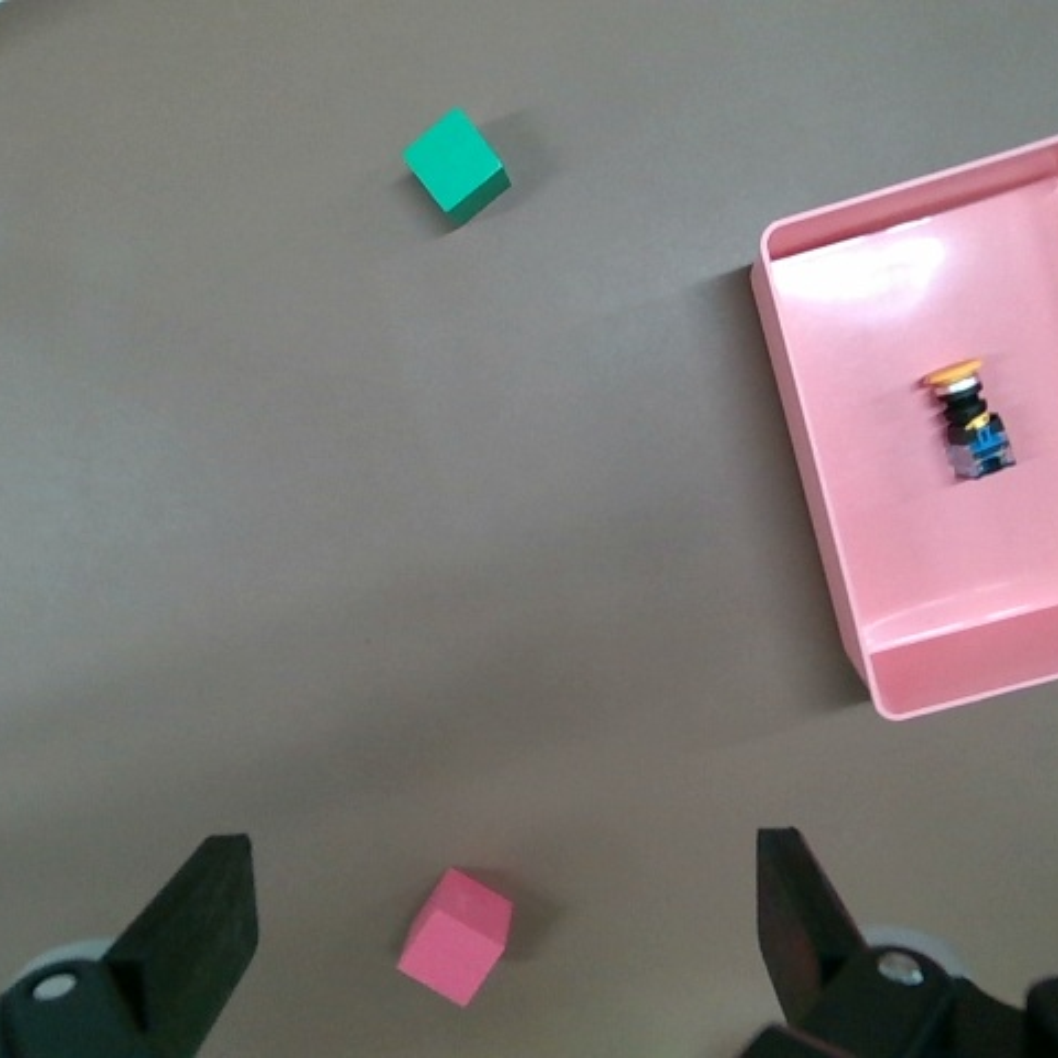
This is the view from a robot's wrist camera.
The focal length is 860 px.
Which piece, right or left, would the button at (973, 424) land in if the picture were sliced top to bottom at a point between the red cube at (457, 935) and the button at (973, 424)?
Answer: Right
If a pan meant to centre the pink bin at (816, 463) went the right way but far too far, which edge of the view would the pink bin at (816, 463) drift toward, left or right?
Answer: Left
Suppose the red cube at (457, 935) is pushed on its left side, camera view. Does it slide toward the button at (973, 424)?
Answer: Yes
